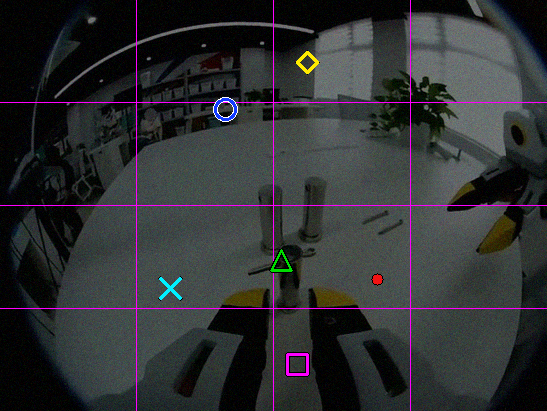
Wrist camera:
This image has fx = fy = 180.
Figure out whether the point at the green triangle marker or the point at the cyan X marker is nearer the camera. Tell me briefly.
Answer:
That would be the point at the green triangle marker.
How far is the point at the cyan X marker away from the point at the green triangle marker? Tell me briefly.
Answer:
My estimate is 12.1cm.
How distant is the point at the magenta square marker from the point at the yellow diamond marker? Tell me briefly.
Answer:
Around 507.1cm.
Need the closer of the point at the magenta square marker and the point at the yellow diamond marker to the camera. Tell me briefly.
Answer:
The point at the magenta square marker sits closer.
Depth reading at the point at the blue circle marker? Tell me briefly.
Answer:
Its depth is about 265.9cm.
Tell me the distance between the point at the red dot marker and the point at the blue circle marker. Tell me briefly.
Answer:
approx 328.2cm
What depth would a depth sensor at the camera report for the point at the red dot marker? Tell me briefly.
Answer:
14.5cm from the camera.
